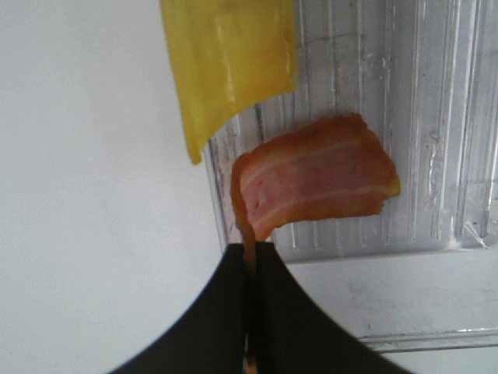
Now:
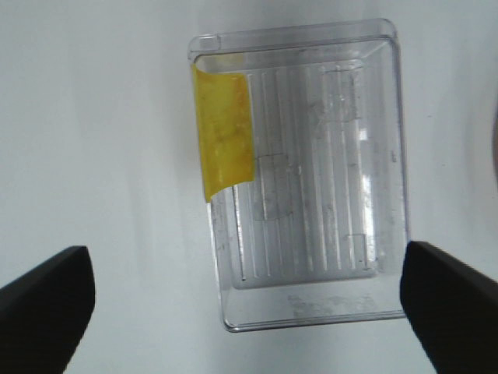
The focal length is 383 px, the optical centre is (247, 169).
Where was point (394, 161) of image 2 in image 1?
out of view
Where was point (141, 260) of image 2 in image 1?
[111, 226]
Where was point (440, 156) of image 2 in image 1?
out of view
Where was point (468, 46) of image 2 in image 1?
out of view
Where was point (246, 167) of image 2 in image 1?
[282, 66]
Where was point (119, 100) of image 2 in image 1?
out of view
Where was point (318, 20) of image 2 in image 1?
out of view
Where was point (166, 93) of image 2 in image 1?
out of view
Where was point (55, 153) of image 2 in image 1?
out of view
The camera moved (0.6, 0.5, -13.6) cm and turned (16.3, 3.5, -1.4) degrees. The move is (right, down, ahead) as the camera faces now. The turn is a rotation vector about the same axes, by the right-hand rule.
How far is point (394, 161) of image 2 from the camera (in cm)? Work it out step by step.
Same point in image 1: out of view, so can't triangulate
Estimated depth ≈ 30.1 cm
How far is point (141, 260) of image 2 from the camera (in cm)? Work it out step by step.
Same point in image 1: (111, 226)
Lens distortion: small
Without the rotation = (111, 226) rotated by (-16.3, -3.5, 1.4) degrees = (67, 345)
Disparity in y = 345 − 260 = 85 px
Pixels from centre = 345 − 169 = 176 px
Depth = (focal length × move down − pixels from centre × move ahead) ÷ disparity = (383 × 0.5 − 176 × (-13.6)) ÷ 85 = (191.5 − (-2393.6)) ÷ 85 = 2585.1 ÷ 85 = 30.4 cm
